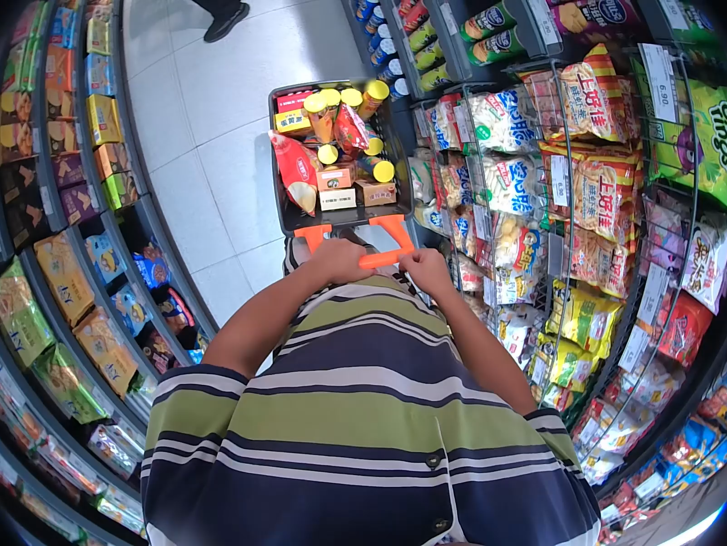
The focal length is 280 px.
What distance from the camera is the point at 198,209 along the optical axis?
1.22m

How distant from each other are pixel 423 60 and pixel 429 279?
76.7 cm

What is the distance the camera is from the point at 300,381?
0.27m

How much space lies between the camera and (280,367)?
0.29m

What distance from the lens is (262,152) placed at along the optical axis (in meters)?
1.20

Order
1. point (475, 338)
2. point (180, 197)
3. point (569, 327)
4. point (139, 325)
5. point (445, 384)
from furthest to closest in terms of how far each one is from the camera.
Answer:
point (180, 197) → point (139, 325) → point (569, 327) → point (475, 338) → point (445, 384)

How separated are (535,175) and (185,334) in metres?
1.70

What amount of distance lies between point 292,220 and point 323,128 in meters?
0.33

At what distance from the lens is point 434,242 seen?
4.666ft

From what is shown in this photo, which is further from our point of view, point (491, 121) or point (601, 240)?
point (491, 121)

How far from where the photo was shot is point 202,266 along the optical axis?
1331 mm

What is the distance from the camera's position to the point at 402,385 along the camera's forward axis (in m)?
0.26

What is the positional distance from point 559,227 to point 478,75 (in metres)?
0.44

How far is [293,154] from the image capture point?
755 mm

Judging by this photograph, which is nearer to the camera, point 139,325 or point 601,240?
point 601,240

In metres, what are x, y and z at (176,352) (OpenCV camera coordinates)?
(-0.863, 0.366, 1.046)

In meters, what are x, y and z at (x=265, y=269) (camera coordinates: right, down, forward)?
(-0.534, -0.021, 1.457)

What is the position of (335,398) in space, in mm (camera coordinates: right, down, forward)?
(-26, 115, 237)

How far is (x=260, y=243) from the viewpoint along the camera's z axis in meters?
1.41

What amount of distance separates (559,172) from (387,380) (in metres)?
0.48

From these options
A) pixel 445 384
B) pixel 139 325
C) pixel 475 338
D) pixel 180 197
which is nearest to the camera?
pixel 445 384

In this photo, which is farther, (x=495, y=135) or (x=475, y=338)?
(x=495, y=135)

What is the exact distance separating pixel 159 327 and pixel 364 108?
3.989ft
